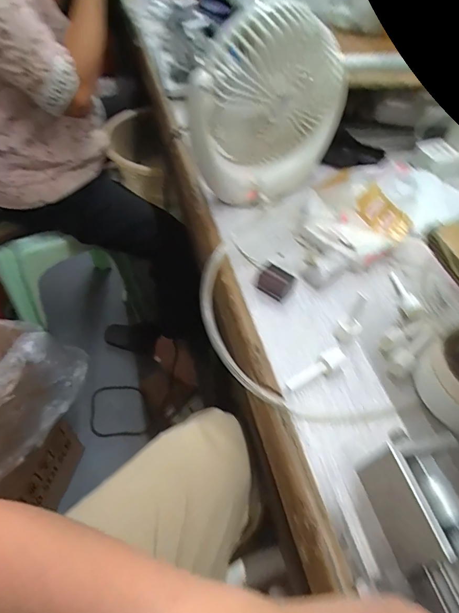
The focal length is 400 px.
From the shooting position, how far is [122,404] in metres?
1.132

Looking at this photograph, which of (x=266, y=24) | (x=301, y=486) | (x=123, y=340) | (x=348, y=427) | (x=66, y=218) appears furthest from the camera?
(x=123, y=340)

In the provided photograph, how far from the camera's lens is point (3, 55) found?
22.75 inches

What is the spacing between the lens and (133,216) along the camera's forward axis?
86.3 cm

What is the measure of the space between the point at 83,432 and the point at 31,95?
33.12 inches

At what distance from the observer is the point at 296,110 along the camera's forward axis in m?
0.474

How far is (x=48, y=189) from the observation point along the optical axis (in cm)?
78.2

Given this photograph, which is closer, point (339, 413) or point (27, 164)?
point (339, 413)

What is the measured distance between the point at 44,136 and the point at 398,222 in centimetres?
63.0

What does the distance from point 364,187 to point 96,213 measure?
575 millimetres

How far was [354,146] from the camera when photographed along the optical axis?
0.657 m

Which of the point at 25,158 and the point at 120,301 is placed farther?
the point at 120,301

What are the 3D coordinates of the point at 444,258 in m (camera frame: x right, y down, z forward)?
(0.160, -0.036, 0.290)

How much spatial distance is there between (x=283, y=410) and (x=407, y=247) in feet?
0.861

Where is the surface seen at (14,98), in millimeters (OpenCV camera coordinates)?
(-349, -338, 649)

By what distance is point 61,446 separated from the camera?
88.8 centimetres

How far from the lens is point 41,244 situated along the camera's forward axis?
2.956 feet

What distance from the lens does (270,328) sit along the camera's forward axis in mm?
406

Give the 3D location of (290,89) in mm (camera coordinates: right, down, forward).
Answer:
(69, -245, 443)

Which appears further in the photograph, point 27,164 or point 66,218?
point 66,218

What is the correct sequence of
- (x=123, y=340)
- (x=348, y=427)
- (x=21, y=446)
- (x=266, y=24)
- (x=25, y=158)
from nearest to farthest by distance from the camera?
1. (x=348, y=427)
2. (x=266, y=24)
3. (x=21, y=446)
4. (x=25, y=158)
5. (x=123, y=340)

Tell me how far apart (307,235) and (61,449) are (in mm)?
737

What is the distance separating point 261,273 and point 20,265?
0.715m
